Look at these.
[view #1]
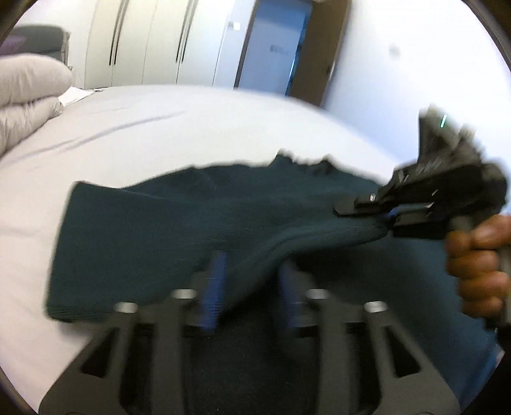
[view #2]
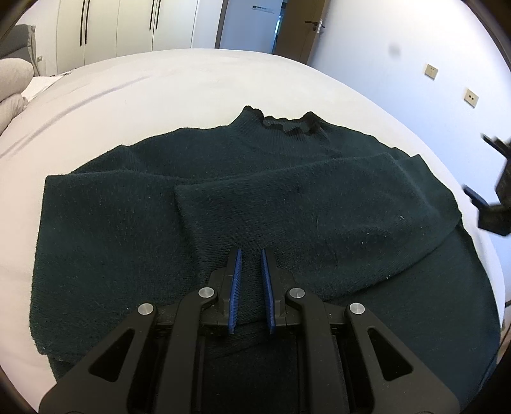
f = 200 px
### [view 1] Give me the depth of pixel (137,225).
14.9 cm

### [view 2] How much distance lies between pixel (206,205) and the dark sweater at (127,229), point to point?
5.7 cm

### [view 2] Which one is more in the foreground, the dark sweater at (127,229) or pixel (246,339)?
pixel (246,339)

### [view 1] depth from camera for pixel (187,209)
17.7 cm

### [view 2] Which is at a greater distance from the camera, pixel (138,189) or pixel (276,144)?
pixel (276,144)

